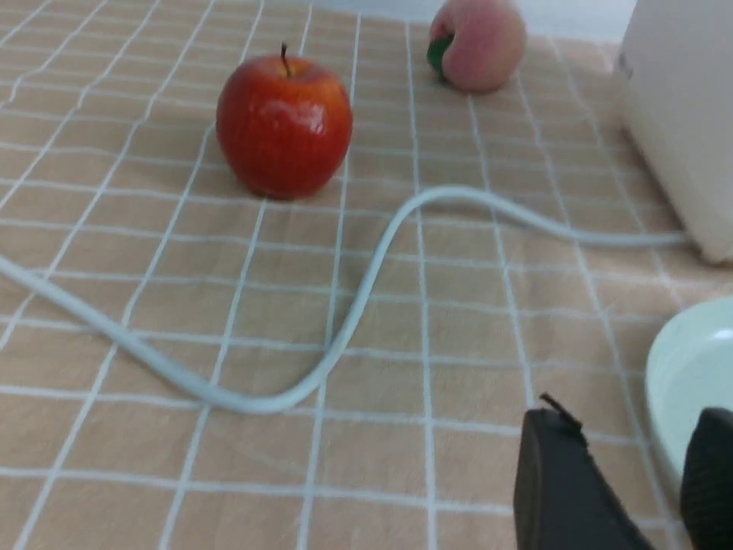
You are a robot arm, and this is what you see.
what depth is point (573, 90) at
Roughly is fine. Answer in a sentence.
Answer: Point (573, 90) is at a depth of 61 cm.
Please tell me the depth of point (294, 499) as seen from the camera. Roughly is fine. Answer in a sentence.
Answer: From the viewpoint of this photo, point (294, 499) is 26 cm away.
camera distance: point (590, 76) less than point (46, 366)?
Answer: no
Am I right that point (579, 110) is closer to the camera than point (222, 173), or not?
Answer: no
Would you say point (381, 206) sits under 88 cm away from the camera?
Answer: yes
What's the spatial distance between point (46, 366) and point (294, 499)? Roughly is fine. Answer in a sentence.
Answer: Point (46, 366) and point (294, 499) are 12 cm apart.
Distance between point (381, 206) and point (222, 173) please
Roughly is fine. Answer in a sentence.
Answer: distance from point (381, 206) to point (222, 173) is roughly 10 cm
